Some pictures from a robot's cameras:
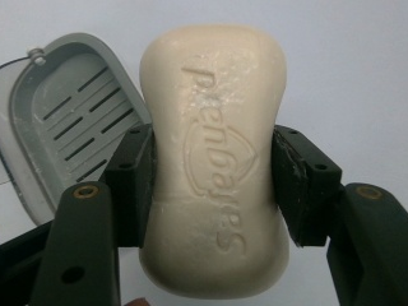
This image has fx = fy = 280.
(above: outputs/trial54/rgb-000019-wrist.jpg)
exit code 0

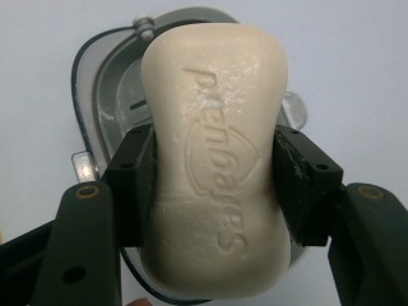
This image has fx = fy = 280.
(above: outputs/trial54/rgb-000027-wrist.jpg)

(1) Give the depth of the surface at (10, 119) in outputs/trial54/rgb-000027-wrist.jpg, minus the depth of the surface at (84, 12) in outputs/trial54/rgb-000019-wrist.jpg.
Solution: -2.3 in
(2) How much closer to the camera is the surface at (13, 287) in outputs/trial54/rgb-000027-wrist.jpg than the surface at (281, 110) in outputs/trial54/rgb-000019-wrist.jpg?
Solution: 6.0 in
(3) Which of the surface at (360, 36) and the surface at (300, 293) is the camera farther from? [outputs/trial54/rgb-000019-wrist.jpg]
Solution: the surface at (360, 36)
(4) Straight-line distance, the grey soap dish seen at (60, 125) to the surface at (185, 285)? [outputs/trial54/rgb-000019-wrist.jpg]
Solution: 5.6 in
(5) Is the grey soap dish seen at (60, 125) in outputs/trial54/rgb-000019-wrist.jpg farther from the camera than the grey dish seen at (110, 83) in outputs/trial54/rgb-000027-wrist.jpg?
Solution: yes
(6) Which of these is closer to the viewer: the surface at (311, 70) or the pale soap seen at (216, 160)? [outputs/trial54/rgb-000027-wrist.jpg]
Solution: the pale soap seen at (216, 160)
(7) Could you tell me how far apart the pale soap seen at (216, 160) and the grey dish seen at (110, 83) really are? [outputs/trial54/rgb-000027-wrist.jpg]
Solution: 3.1 in
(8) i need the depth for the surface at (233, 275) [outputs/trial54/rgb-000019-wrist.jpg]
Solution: 3.0 in
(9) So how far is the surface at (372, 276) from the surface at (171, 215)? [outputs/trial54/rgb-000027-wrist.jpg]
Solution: 1.9 in
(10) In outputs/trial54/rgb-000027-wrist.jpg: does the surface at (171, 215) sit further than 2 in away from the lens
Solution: yes
